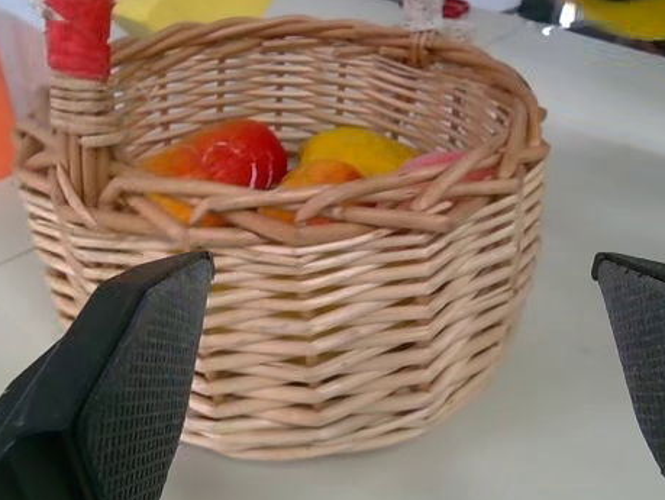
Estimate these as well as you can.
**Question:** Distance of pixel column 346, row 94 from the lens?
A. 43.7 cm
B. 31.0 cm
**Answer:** B.

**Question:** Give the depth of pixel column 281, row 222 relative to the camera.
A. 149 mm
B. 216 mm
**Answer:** A.

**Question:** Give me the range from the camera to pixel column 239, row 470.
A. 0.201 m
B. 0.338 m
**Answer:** A.

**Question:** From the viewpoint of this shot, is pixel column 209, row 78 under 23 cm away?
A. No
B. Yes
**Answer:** A.

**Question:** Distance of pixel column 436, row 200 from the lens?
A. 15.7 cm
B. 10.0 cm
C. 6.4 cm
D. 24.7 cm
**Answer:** A.

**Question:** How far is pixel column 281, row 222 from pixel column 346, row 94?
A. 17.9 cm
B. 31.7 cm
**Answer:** A.

